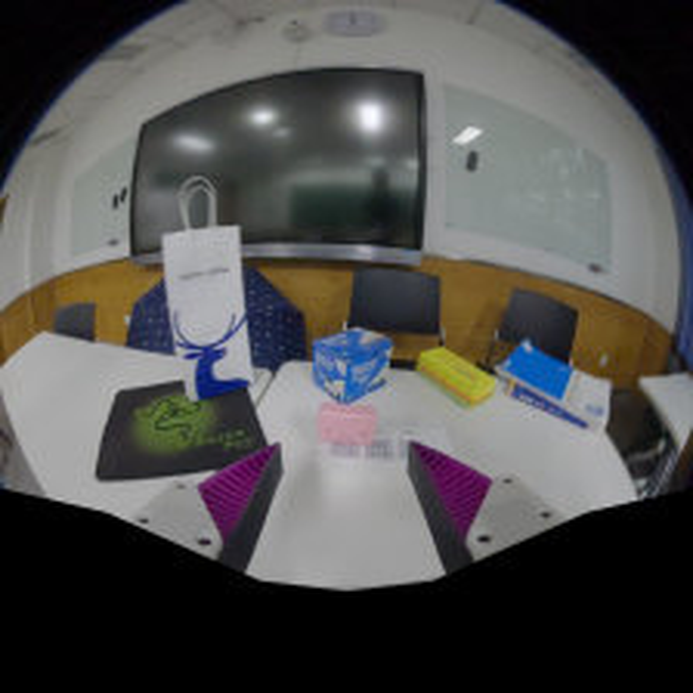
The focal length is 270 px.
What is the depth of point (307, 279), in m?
1.498
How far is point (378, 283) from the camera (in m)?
1.223
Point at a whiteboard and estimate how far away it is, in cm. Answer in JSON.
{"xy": [530, 184], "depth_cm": 109.2}
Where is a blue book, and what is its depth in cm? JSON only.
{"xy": [524, 363], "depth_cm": 54.3}
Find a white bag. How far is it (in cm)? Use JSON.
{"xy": [202, 270], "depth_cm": 35.7}
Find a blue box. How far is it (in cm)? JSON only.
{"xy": [351, 363], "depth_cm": 42.2}
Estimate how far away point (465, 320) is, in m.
1.529
